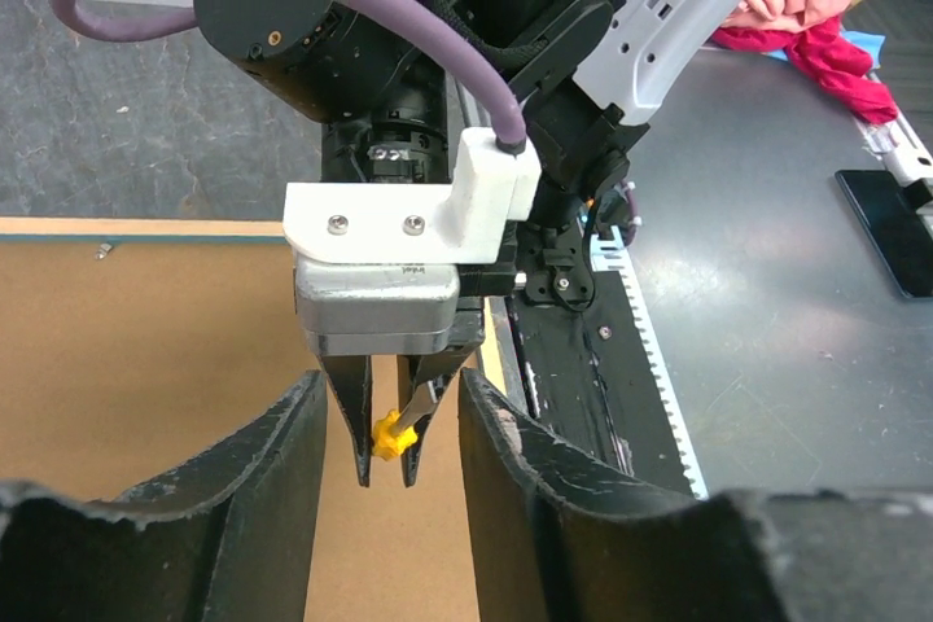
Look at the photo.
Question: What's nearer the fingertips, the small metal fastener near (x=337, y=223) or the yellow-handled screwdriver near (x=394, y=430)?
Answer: the small metal fastener

